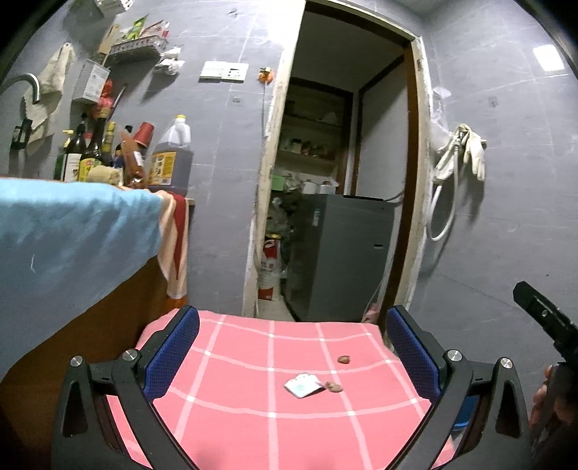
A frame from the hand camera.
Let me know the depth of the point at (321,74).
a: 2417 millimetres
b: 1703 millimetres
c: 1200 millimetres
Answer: b
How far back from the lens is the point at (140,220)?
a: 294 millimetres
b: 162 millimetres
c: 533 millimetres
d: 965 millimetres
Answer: a
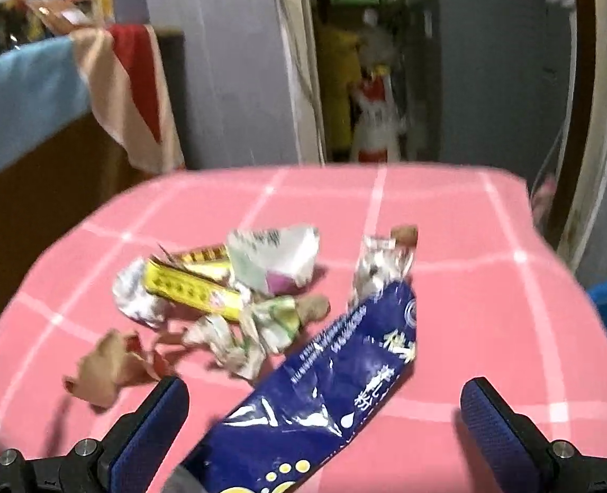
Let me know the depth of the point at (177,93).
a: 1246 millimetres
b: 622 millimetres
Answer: b
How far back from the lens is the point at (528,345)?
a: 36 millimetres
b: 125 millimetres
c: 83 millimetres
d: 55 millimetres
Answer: b
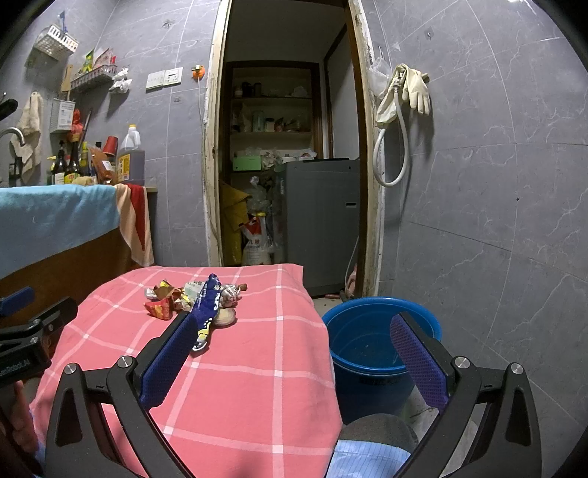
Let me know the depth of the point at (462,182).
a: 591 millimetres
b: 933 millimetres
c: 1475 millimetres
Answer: a
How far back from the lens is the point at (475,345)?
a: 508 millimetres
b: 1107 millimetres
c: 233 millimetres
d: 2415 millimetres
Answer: a
